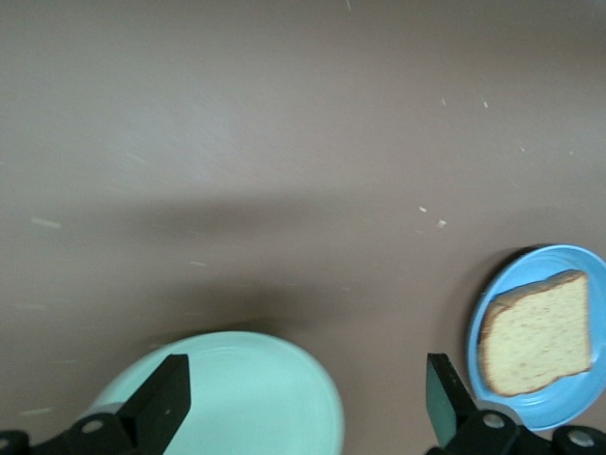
| lateral and vertical end effector move to the blue plate at x=551, y=407 | right 25 cm, then down 18 cm |
| depth to the bread slice | 39 cm |
| sideways alignment to the bread slice | right 21 cm |
| the blue plate at x=551, y=407 ahead of fingertips along the tool axis | 25 cm |
